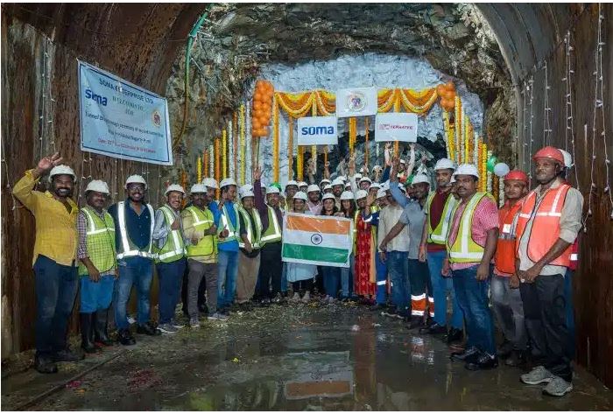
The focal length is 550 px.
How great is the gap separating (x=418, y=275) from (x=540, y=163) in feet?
9.37

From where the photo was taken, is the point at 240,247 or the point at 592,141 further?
the point at 240,247

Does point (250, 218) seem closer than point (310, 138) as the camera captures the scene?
Yes

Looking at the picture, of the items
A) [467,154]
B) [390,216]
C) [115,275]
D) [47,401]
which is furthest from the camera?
[467,154]

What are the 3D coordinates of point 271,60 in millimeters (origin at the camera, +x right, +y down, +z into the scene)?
(-962, -4069, 15250)

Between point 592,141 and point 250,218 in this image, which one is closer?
point 592,141

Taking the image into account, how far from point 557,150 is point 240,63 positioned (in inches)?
422

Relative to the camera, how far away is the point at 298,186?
1073cm

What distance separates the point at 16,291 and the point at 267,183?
10.3 m

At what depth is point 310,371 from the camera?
16.2 feet

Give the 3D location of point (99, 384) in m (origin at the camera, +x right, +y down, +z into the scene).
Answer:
(-1.74, 1.49, 4.61)

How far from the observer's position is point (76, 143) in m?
6.44

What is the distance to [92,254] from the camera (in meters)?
5.71

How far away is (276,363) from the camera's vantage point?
525cm

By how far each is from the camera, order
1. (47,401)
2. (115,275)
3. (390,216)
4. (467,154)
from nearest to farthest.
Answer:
(47,401) < (115,275) < (390,216) < (467,154)

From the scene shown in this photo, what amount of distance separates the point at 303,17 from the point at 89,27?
7.53 meters

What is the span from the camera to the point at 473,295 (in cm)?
514

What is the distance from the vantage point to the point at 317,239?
9.20 m

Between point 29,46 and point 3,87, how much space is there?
657 millimetres

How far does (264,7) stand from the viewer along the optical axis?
12586 mm

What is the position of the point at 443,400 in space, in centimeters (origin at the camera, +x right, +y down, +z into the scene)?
(103, 146, 412)

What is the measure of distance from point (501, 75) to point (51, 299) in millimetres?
10562

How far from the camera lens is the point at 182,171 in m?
11.3
